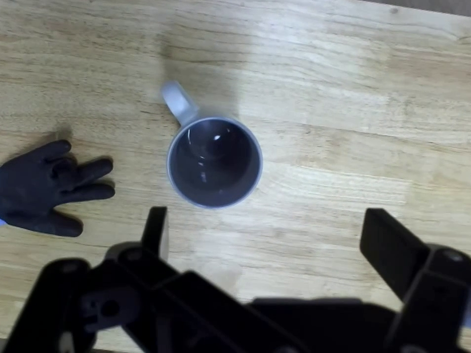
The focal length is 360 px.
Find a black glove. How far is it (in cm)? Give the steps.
Pixel: (39, 190)
Opposite edges: (27, 152), (60, 236)
Size in pixels = √((60 - 27)² + (236 - 152)²) = 90 px
True size ≈ 11.2 cm
Depth = focal length · true size / size in pixels = 360 · 11.2 / 90 = 44.8 cm
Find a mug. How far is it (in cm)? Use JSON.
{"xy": [215, 163], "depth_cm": 41.7}
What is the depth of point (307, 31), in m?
0.40
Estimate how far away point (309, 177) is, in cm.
45.0
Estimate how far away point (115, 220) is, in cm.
47.1
